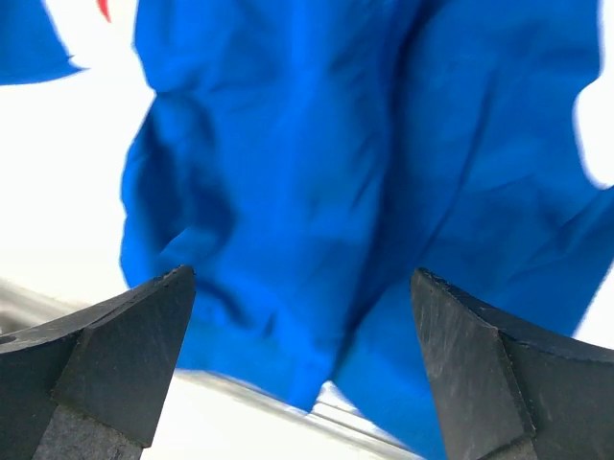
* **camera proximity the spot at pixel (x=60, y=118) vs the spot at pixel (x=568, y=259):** spot at pixel (x=568, y=259)
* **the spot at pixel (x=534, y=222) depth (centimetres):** 17.5
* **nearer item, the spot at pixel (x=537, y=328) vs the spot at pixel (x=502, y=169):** spot at pixel (x=537, y=328)
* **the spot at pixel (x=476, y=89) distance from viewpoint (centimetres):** 16.9
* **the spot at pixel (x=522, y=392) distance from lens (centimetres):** 6.8
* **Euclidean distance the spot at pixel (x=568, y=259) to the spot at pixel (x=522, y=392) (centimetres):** 13.0
